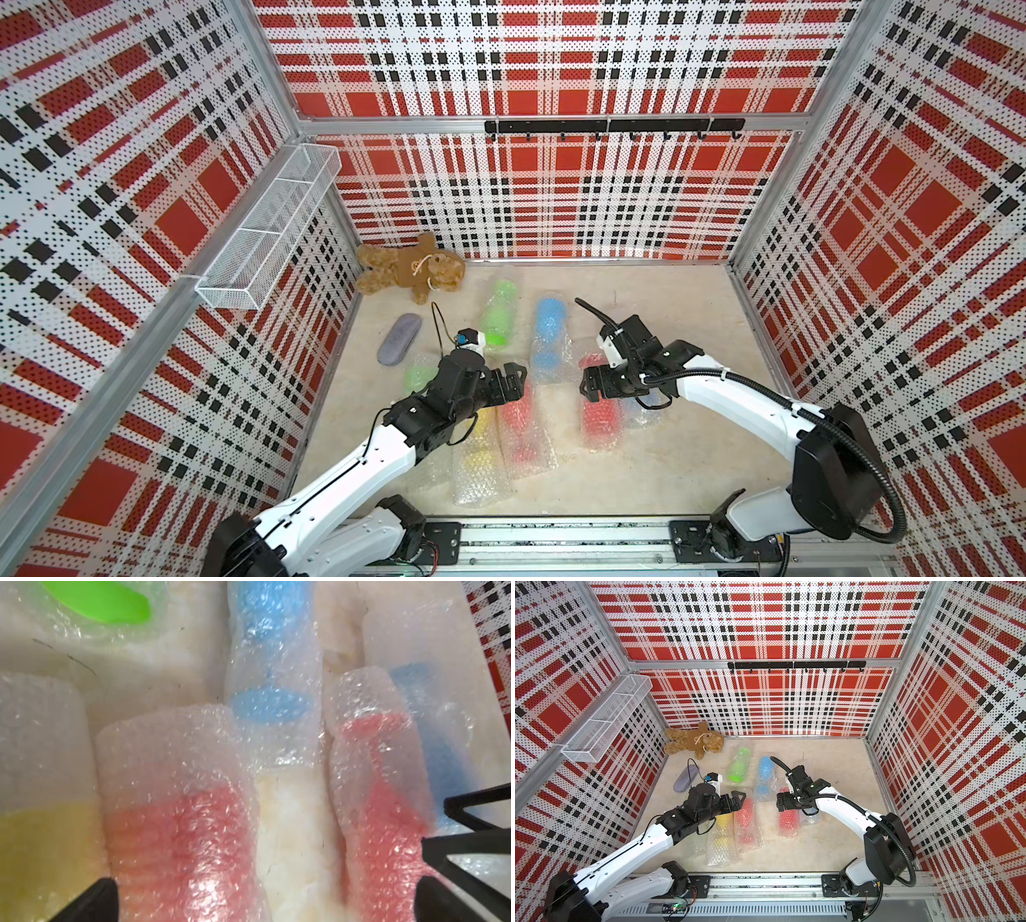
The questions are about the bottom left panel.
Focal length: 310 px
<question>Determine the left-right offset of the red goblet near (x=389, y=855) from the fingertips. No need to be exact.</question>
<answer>right 104 mm</answer>
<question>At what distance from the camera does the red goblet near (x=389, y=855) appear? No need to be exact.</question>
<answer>256 mm</answer>
